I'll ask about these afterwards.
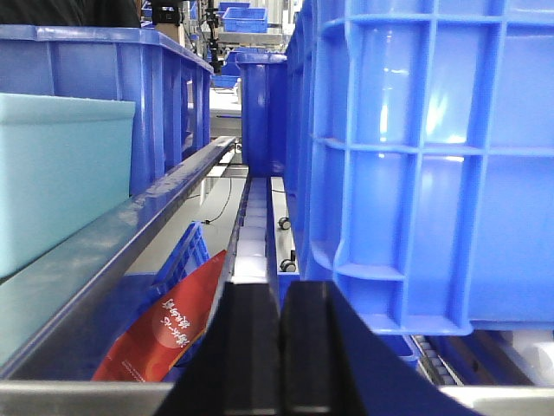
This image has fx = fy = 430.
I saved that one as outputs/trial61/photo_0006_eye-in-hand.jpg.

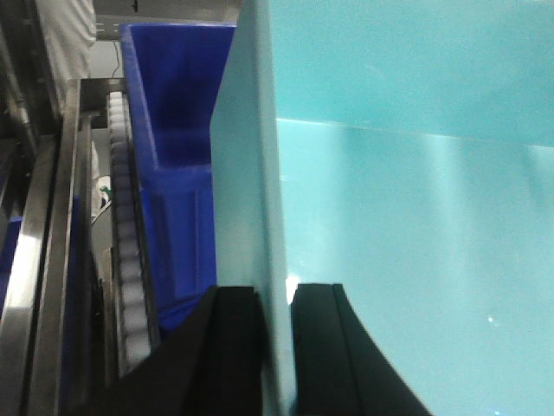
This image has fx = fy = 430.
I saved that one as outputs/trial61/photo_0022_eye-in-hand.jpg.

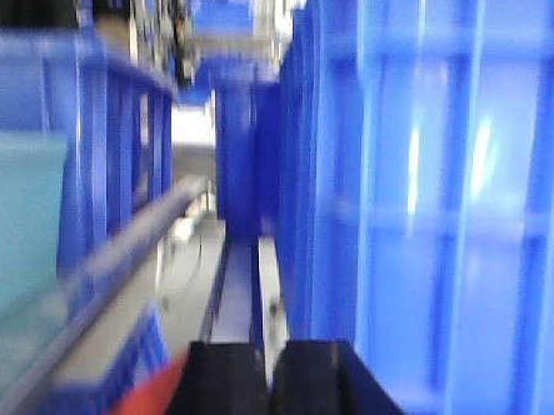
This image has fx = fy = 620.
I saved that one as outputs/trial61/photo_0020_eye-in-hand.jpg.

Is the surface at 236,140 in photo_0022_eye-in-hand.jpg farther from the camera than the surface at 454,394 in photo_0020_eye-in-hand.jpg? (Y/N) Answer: N
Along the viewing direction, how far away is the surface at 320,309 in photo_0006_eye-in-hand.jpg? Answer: about 9.5 cm
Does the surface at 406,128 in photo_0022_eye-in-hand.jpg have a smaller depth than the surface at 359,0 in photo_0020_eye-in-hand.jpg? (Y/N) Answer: N
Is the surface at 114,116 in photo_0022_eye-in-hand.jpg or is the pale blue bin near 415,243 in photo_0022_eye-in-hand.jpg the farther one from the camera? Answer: the surface at 114,116 in photo_0022_eye-in-hand.jpg
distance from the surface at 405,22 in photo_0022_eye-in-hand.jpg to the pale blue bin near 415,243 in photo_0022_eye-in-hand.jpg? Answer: about 12.1 cm
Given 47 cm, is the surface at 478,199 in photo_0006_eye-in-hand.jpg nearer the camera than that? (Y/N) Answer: Y
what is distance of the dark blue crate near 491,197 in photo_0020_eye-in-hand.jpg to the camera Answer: about 19.4 cm
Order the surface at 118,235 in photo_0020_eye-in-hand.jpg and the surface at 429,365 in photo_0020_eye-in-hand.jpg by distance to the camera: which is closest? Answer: the surface at 429,365 in photo_0020_eye-in-hand.jpg
